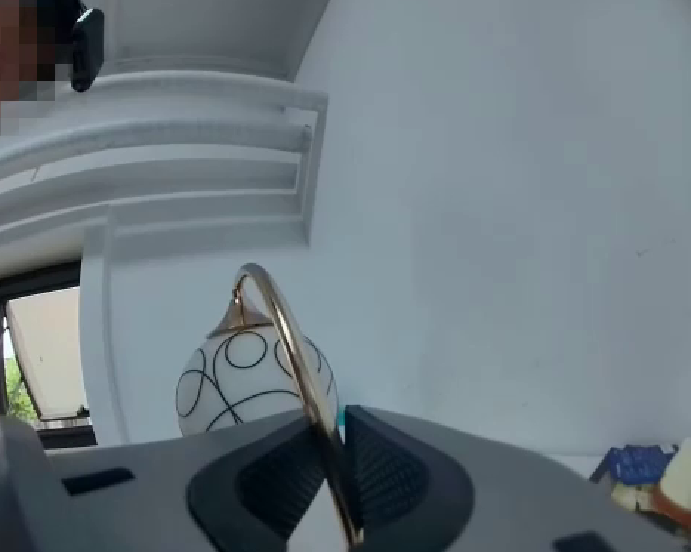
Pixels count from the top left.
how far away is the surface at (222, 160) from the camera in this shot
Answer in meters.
0.928 m
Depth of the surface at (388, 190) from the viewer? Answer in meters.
0.632 m
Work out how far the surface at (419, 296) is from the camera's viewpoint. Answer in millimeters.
574 mm
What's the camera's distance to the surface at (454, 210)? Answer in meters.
0.469 m
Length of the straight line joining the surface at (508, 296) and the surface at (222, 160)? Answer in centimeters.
119.5 cm
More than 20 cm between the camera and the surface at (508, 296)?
yes
